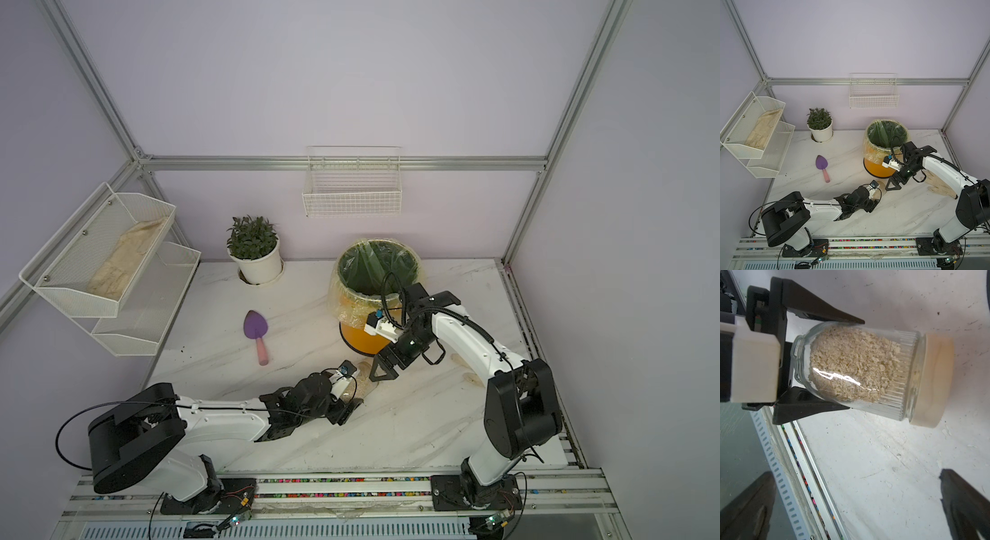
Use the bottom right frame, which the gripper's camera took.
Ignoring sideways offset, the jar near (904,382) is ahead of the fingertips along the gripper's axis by 6 centimetres.
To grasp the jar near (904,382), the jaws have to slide right.
